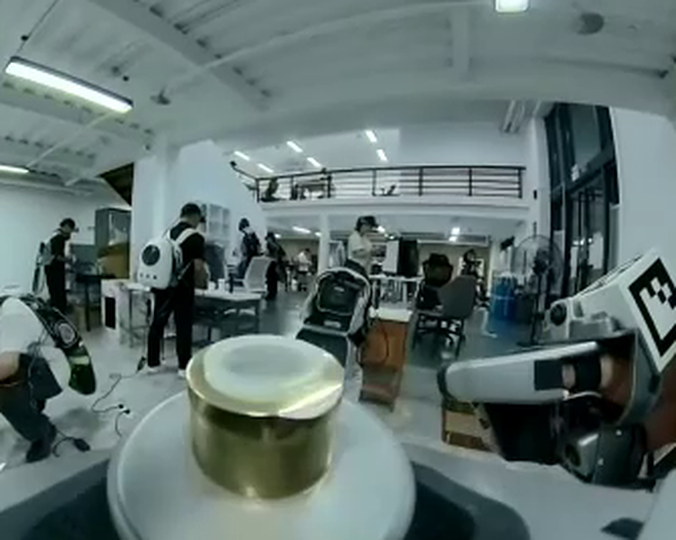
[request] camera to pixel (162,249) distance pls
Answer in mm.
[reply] 2491 millimetres
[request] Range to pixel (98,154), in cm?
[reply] 413.3 centimetres
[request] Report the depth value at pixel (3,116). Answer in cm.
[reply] 224.9 centimetres
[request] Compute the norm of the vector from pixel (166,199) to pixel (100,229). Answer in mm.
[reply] 2168 millimetres
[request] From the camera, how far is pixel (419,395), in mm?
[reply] 2761 millimetres
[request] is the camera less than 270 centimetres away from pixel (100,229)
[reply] No
